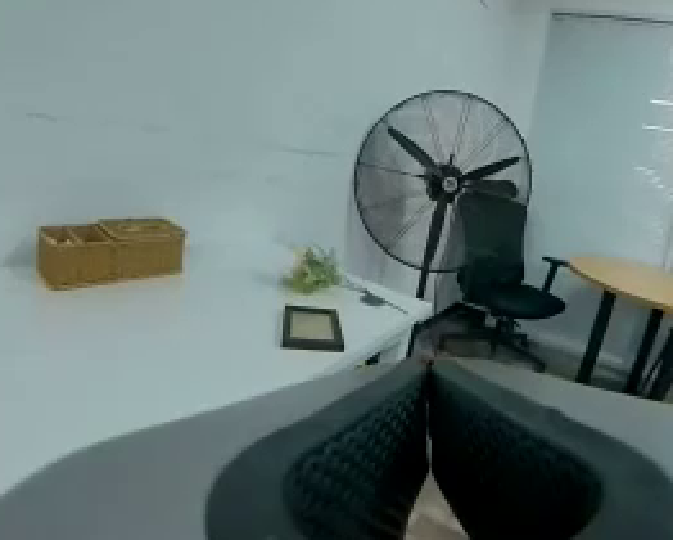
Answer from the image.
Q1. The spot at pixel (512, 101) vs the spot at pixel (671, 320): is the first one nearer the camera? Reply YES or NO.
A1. NO

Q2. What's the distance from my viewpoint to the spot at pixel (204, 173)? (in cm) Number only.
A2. 101

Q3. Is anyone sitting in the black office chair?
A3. No, the black office chair is empty.

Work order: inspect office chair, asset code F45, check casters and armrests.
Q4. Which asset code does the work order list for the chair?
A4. F45

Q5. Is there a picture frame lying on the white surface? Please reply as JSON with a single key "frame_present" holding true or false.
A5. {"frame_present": true}

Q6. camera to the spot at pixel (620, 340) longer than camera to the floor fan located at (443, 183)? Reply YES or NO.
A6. YES

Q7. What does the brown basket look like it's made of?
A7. Woven wicker

